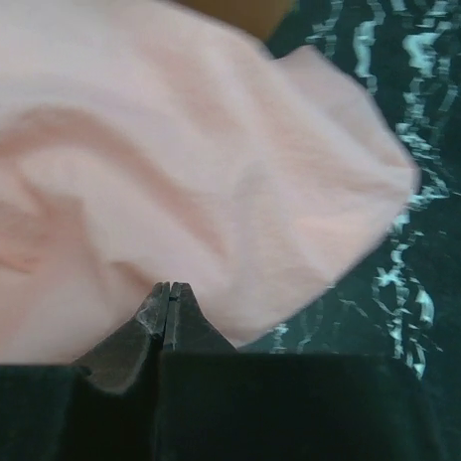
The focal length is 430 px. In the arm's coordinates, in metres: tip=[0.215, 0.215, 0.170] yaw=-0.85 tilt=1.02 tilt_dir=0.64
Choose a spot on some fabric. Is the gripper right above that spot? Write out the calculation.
Fabric: at (44, 154)
Going straight down, the gripper lands at: (149, 299)
Error right in the image ≈ -0.050 m
Error up in the image ≈ 0.058 m
Image right, in the arm's axes = (cos(yaw), sin(yaw)) = (cos(-0.85), sin(-0.85)) = (0.660, -0.751)
Image up, in the arm's axes = (-sin(yaw), cos(yaw)) = (0.751, 0.660)
Move = error right · image right + error up · image up = -0.050 · (0.660, -0.751) + 0.058 · (0.751, 0.660) = (0.011, 0.076) m
New position = tip + move = (0.215, 0.215) + (0.011, 0.076) = (0.226, 0.291) m
Length of the move = √(0.011² + 0.076²) = 0.077 m
Lined up (within 0.02 m)? 0.077 ≥ 0.02, so no
